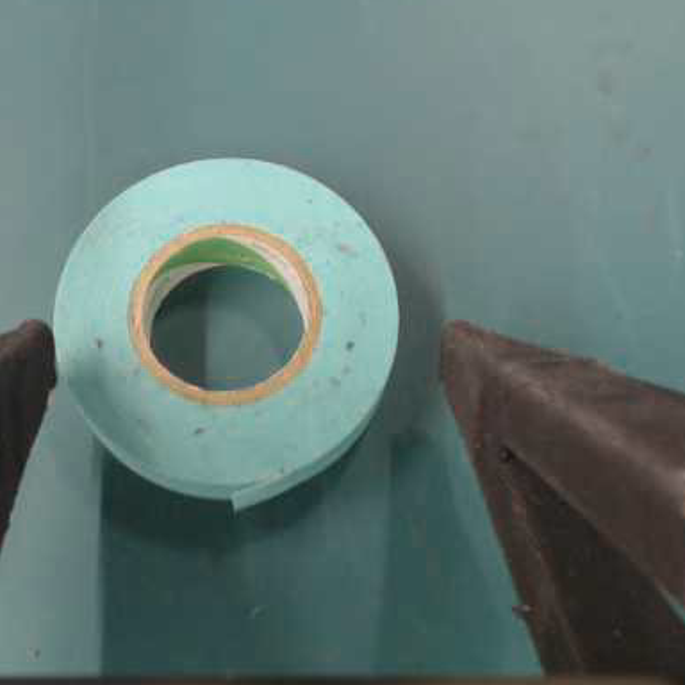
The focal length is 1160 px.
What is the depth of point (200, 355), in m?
0.188
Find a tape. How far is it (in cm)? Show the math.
Location: (239, 446)
Edge pixels: (87, 421), (370, 232)
Span in pixels = √((370 − 87)² + (421 − 232)²) = 340 px
Actual span ≈ 5.3 cm
Depth = focal length × actual span ÷ span in pixels = 1160 × 5.3 ÷ 340 = 18.1 cm
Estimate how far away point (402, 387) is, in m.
0.184
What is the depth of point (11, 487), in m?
0.140
